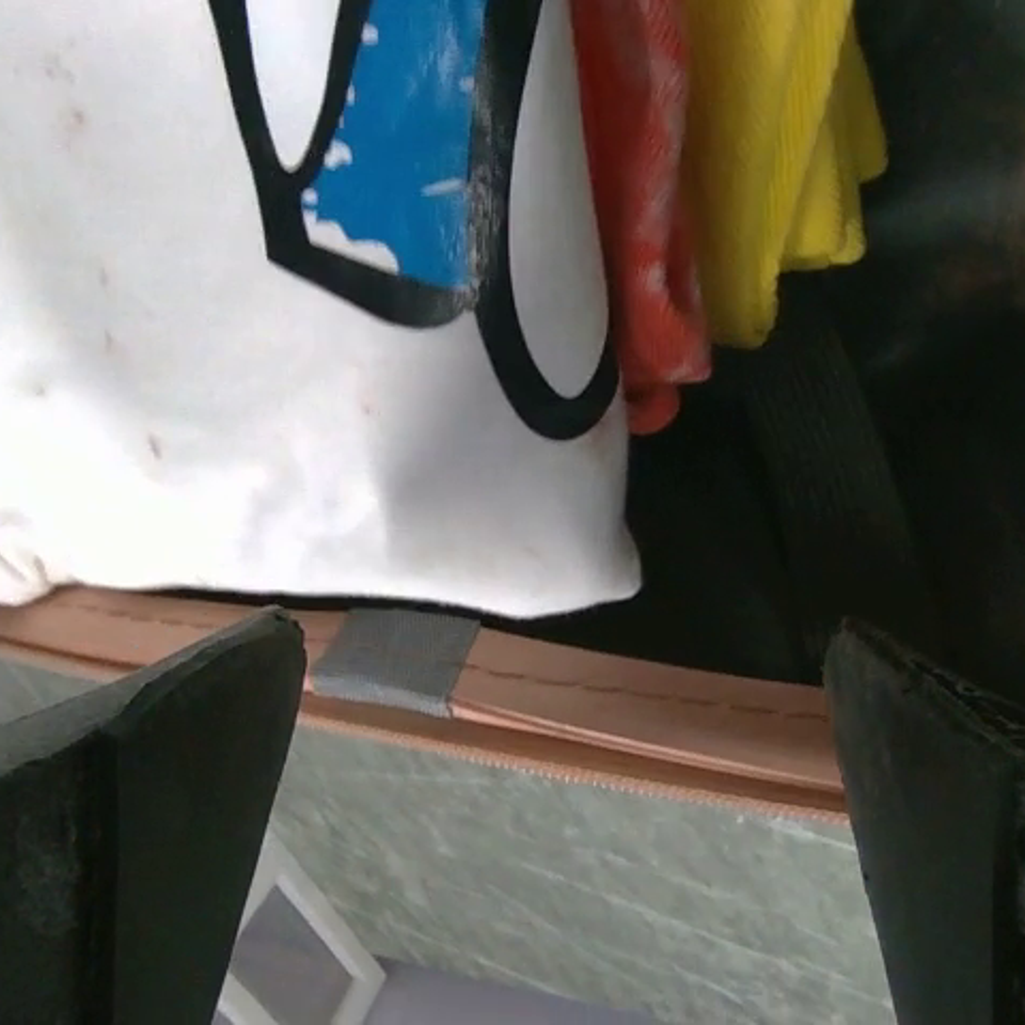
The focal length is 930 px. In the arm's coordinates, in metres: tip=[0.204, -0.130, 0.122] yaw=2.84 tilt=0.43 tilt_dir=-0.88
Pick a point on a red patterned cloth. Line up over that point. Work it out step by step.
Red patterned cloth: pixel (616, 90)
Going straight down, the gripper lands at: (575, 601)
Offset right in the picture ≈ 0.000 m
Offset up in the picture ≈ 0.077 m
Picture right, in the arm's axes = (cos(yaw), sin(yaw)) = (cos(2.84), sin(2.84)) = (-0.955, 0.297)
Picture up, in the arm's axes = (-sin(yaw), cos(yaw)) = (-0.297, -0.955)
Move = offset right × picture right + offset up × picture up = 0.000 × (-0.955, 0.297) + 0.077 × (-0.297, -0.955) = (-0.023, -0.074) m
Goal = tip + move = (0.204, -0.130) + (-0.023, -0.074) = (0.181, -0.204) m
Distance to move = √((-0.023)² + (-0.074)²) = 0.077 m
Lined up to begin with (within 0.02 m)? 0.077 ≥ 0.02, so no
